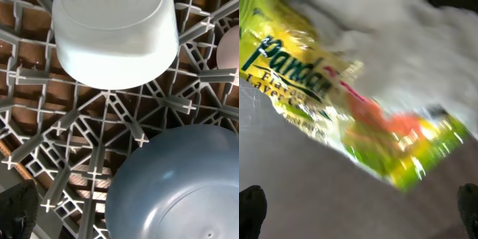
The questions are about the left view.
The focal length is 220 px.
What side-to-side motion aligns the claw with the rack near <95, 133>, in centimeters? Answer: 5.6 centimeters to the left, approximately.
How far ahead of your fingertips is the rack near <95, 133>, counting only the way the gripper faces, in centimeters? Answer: 16.6 centimeters along the approach axis.
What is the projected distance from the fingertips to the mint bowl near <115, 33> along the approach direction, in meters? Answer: I'd say 0.097 meters.
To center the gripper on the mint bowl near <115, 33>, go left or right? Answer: Left.
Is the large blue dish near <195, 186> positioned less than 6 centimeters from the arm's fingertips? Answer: nope
